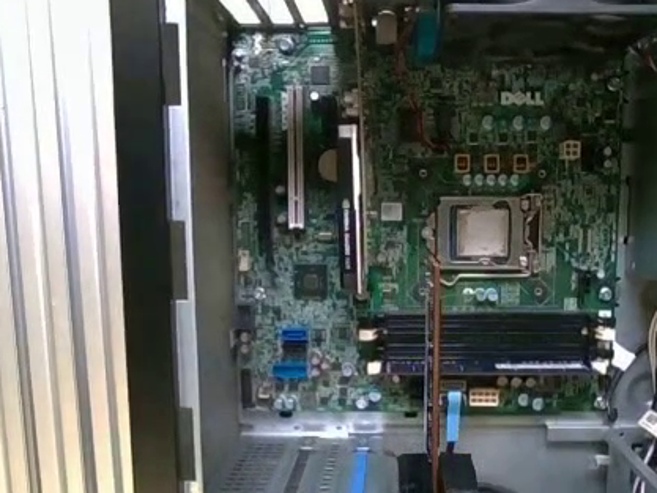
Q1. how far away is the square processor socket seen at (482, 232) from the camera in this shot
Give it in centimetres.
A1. 38.5 centimetres

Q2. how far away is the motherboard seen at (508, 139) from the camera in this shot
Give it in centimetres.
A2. 38.6 centimetres

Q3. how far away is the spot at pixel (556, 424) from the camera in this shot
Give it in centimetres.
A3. 40.2 centimetres

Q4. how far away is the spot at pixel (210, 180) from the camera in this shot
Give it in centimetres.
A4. 36.0 centimetres

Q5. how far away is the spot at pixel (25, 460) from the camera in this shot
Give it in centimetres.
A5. 44.4 centimetres

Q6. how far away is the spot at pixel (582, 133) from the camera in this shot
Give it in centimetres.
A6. 38.1 centimetres

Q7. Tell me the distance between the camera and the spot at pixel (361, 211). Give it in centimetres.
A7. 32.8 centimetres

